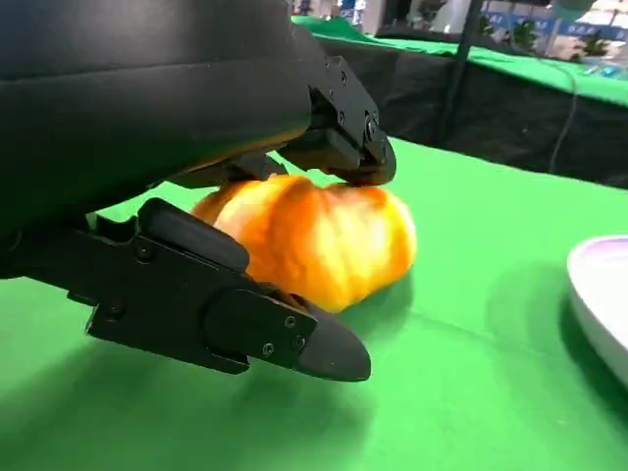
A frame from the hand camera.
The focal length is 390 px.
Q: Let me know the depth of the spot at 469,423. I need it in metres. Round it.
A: 0.13 meters
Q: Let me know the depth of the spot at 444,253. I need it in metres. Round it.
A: 0.23 meters
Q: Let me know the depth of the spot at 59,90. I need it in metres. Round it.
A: 0.05 meters
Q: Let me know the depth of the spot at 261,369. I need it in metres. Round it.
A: 0.14 meters
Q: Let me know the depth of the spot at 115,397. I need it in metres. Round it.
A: 0.12 meters
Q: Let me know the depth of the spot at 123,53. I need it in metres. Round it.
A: 0.06 meters
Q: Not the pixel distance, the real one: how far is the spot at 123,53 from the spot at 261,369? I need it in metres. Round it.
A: 0.11 meters
